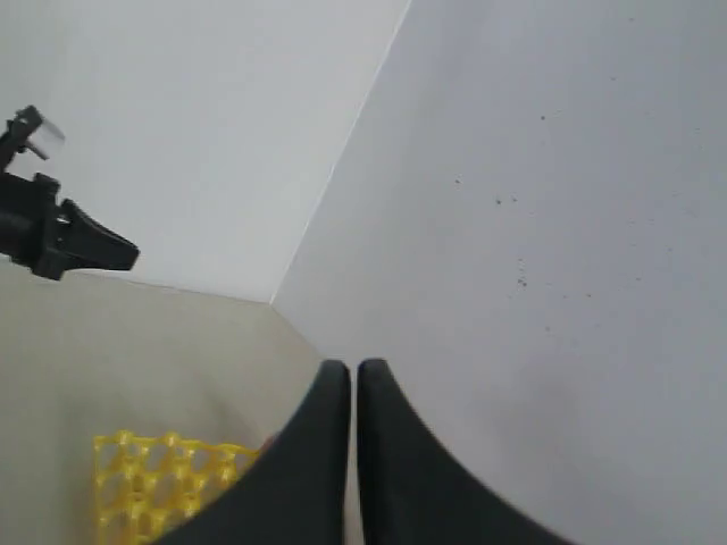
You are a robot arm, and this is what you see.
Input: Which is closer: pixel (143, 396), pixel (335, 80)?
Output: Pixel (143, 396)
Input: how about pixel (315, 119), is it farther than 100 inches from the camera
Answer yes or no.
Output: No
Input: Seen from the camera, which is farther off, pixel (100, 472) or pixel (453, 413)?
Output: Pixel (453, 413)
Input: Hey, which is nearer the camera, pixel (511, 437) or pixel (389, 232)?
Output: Pixel (511, 437)
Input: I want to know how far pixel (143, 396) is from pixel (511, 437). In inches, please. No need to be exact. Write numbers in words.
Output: Nineteen inches
